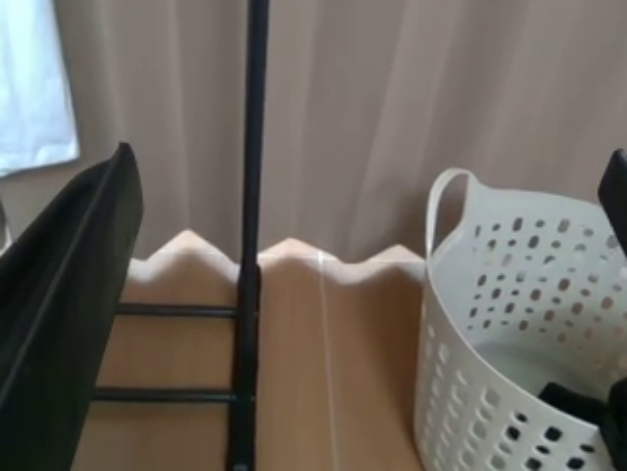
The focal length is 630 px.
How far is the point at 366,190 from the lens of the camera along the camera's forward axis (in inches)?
41.67

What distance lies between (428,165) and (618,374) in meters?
0.435

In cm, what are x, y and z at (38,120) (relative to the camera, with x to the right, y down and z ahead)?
(-35.7, -15.1, 83.4)

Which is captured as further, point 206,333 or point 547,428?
point 206,333

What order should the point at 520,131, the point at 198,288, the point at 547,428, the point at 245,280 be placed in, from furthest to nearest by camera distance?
the point at 198,288
the point at 520,131
the point at 245,280
the point at 547,428

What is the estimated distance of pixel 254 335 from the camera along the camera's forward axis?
38.76 inches

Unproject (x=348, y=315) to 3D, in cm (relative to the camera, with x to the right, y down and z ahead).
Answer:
(6.4, 13.7, 112.1)

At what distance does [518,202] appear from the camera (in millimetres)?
874

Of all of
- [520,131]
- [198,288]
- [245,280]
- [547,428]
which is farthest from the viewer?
[198,288]

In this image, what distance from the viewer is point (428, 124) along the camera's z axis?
39.97 inches

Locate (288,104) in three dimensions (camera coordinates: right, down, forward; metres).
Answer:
(-0.037, -0.208, 1.003)

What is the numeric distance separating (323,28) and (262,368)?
1.741 feet

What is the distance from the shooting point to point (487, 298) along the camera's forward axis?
974 millimetres

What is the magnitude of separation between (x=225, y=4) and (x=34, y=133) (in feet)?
1.003

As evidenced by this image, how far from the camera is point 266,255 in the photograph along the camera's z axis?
119.1 cm

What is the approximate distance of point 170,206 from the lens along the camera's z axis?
3.654 ft

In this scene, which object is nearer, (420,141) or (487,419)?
(487,419)

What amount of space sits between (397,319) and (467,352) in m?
0.453

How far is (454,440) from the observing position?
77.3 cm

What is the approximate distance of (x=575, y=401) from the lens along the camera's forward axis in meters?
0.995

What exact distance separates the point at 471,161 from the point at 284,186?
320 mm

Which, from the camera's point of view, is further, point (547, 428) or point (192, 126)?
point (192, 126)

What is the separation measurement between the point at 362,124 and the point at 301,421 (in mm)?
454
